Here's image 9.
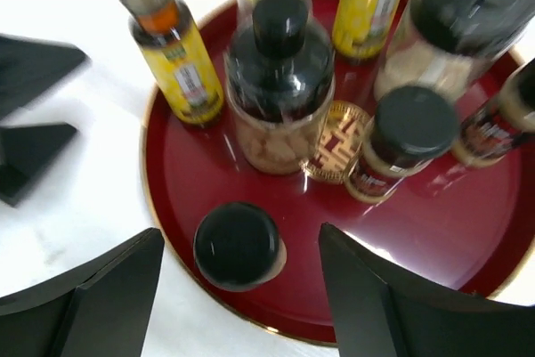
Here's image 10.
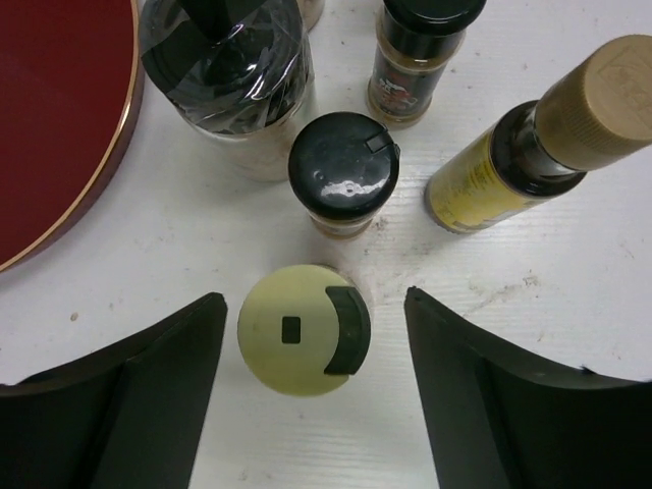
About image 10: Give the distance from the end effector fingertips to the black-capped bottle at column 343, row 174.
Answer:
approx. 0.047 m
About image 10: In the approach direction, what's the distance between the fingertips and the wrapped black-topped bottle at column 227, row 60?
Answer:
approx. 0.062 m
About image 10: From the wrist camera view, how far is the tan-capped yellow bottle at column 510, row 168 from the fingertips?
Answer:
approx. 0.085 m
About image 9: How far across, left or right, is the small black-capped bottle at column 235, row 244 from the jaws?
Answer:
left by 0.002 m
